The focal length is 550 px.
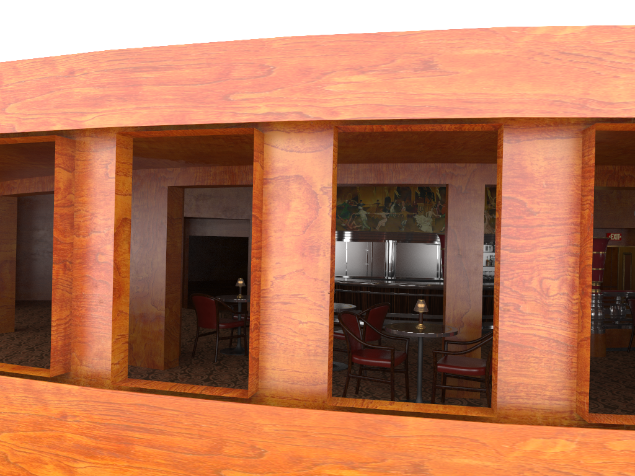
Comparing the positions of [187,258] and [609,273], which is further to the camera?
[609,273]

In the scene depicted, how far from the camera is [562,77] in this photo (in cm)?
260

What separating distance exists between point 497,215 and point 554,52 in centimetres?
82

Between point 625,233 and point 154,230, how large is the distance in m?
13.6

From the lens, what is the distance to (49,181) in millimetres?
7134

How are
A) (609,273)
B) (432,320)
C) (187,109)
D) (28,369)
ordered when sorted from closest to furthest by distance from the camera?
(187,109) → (28,369) → (432,320) → (609,273)

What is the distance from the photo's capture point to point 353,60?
275cm

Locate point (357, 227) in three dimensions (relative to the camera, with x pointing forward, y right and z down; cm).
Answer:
(1474, 107, -48)

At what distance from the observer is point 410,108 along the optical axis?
2.70 metres

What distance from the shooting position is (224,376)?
5899 millimetres

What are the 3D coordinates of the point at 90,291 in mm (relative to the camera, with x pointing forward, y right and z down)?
(3369, -1392, 282)

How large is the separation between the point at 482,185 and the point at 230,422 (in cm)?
346

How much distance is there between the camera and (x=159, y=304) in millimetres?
6148

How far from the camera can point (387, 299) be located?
39.5 feet

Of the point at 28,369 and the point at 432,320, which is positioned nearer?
the point at 28,369

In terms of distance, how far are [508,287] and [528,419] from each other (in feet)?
2.25

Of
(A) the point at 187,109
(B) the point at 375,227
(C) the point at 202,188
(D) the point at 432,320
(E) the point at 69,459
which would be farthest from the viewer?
(B) the point at 375,227

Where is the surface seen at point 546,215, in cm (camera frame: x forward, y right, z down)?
(281, 117, -15)

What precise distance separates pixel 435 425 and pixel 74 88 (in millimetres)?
2689

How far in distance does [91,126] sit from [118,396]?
1.52 meters

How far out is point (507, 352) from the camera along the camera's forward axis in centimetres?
284

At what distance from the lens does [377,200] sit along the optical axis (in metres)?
14.8

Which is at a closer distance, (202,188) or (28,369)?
(28,369)
